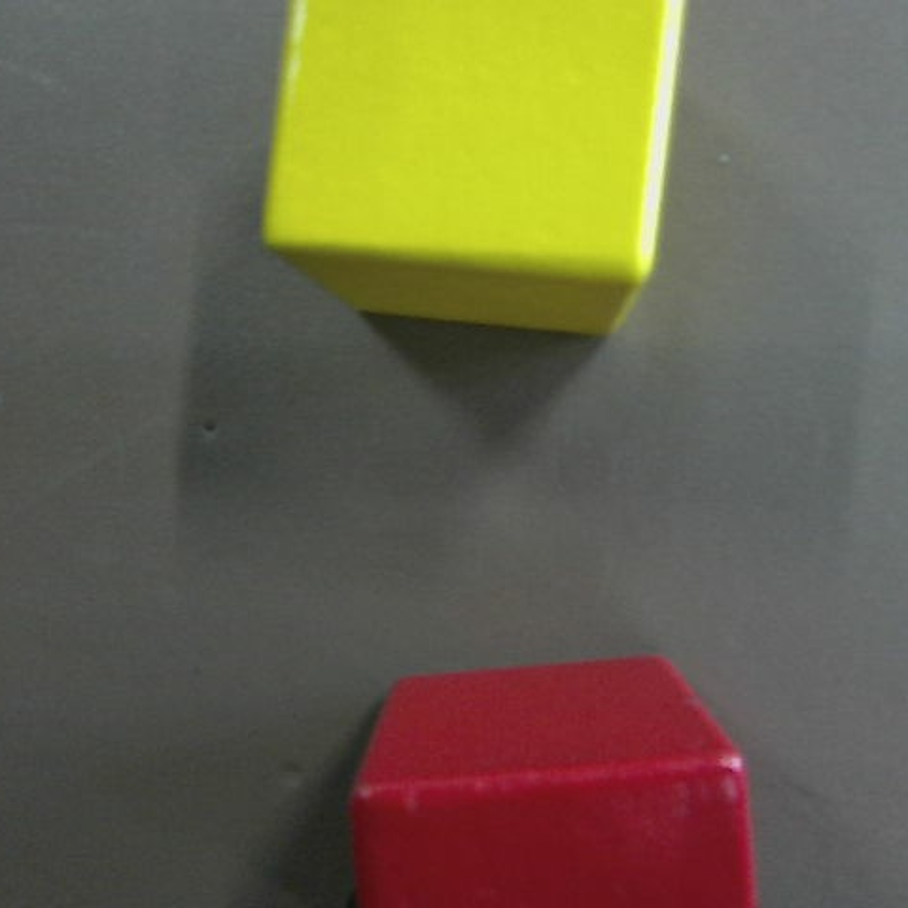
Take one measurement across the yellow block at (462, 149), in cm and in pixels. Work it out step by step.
Real span ~ 4.9 cm
Endpoints: (277, 131), (663, 169)
Span in the image = sqrt((663 - 277)**2 + (169 - 131)**2) = 388 px
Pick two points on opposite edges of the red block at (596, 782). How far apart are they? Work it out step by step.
Real span ~ 5.0 cm
Endpoints: (356, 782), (744, 782)
Span in the image = 744 - 356 = 388 px
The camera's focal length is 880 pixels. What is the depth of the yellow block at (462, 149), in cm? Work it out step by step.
Distance from the camera = focal length * real span / span in the image = 880 * 4.9 / 388 = 11.1 cm
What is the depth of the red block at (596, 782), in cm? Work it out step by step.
Distance from the camera = focal length * real span / span in the image = 880 * 5.0 / 388 = 11.3 cm
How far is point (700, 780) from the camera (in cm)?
11.2
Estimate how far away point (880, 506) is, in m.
0.155
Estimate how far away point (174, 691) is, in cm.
16.4
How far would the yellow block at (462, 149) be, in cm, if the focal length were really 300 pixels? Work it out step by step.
Distance from the camera = focal length * real span / span in the image = 300 * 4.9 / 388 = 3.8 cm
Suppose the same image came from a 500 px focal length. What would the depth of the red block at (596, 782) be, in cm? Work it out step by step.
Distance from the camera = focal length * real span / span in the image = 500 * 5.0 / 388 = 6.4 cm
